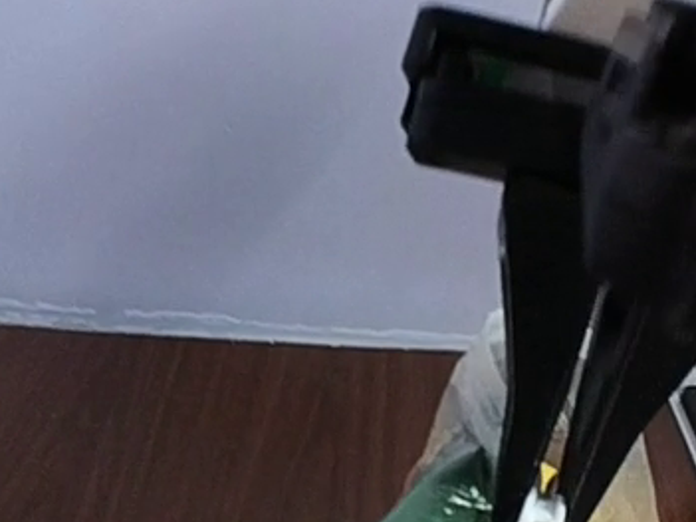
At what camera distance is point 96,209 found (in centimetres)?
57.6

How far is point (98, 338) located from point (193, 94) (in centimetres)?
22.2

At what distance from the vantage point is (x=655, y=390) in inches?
4.72

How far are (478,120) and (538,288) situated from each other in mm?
33

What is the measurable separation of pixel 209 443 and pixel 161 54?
30.0cm

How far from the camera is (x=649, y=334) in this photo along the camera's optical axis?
116 mm

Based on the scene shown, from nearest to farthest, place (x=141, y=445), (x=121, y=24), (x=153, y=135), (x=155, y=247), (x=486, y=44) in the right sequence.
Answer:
(x=486, y=44) < (x=141, y=445) < (x=121, y=24) < (x=153, y=135) < (x=155, y=247)

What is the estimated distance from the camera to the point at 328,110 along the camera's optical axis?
0.521 meters

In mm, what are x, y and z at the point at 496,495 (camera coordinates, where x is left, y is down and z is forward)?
(-32, 51, 136)

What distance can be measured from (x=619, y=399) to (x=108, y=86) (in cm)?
50.1

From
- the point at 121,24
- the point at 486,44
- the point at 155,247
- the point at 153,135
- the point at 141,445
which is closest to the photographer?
the point at 486,44

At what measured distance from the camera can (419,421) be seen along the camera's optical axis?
1.574 feet

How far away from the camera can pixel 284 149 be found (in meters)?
0.539

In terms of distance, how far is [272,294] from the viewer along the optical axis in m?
0.610

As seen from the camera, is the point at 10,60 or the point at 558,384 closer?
the point at 558,384

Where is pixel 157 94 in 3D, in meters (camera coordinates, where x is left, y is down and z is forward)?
(0.157, -0.135, 0.521)

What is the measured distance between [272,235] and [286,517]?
255mm

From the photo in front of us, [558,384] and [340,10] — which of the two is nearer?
[558,384]

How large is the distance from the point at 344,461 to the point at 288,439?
4.5 cm

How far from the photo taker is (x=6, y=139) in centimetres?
54.5

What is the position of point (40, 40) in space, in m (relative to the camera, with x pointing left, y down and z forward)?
(0.260, -0.183, 0.501)

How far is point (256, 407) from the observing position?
490mm
